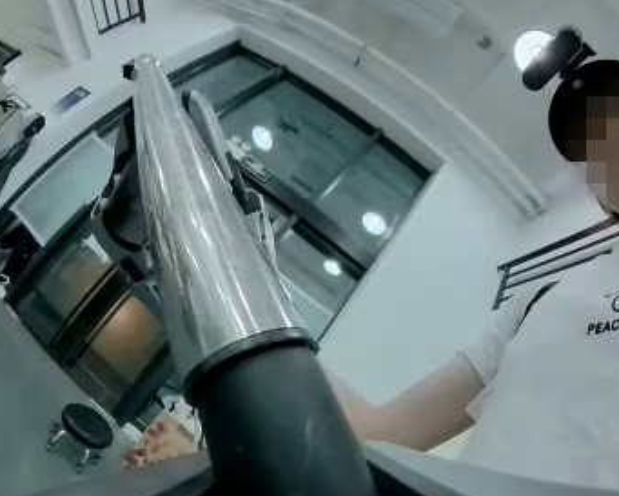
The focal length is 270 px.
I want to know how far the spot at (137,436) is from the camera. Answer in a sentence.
The spot at (137,436) appears at a camera distance of 1.64 m.
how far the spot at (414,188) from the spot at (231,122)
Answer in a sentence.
The real-world distance between the spot at (414,188) and the spot at (231,122) is approximately 2.52 m.
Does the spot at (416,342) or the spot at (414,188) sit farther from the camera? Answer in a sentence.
As for the spot at (416,342) and the spot at (414,188), the farther away is the spot at (414,188).
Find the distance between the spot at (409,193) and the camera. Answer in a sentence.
The camera sees the spot at (409,193) at a depth of 3.64 m.
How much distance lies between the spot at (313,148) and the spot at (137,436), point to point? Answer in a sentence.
As the crow flies, the spot at (313,148) to the spot at (137,436) is 3.62 m.
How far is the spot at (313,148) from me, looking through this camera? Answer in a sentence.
The spot at (313,148) has a depth from the camera of 3.52 m.
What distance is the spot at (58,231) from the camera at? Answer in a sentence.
The spot at (58,231) has a depth from the camera of 2.18 m.
